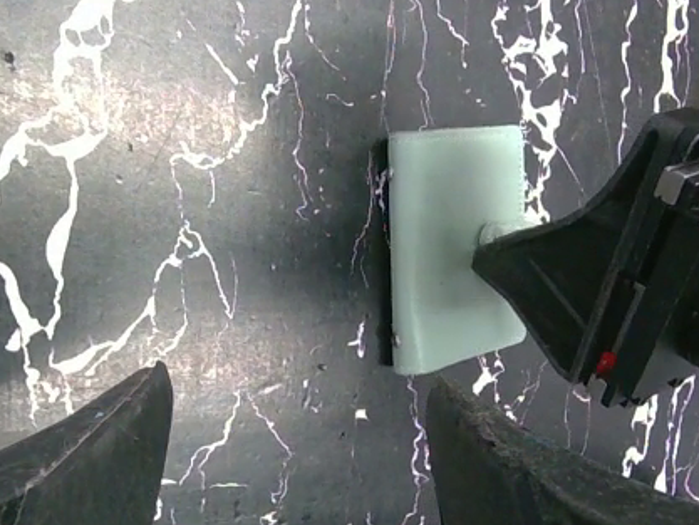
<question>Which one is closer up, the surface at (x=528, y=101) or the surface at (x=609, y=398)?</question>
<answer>surface at (x=609, y=398)</answer>
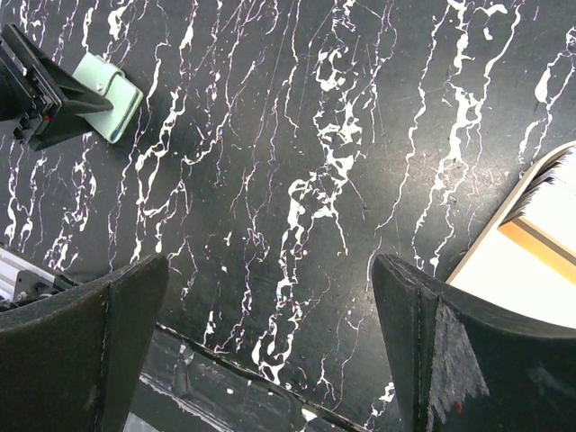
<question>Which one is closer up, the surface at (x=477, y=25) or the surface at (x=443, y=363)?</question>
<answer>surface at (x=443, y=363)</answer>
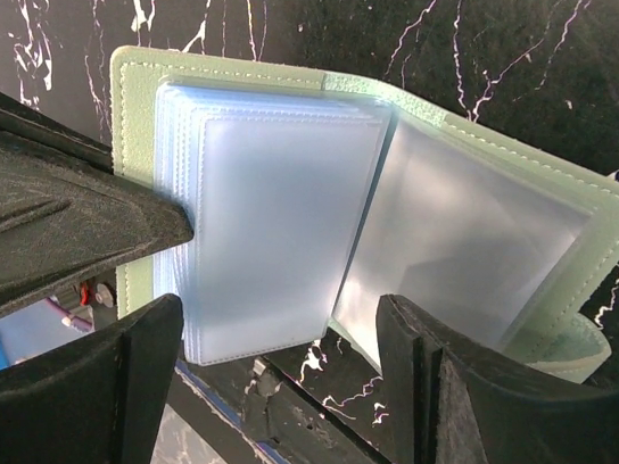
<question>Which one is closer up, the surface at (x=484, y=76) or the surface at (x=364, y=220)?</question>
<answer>surface at (x=484, y=76)</answer>
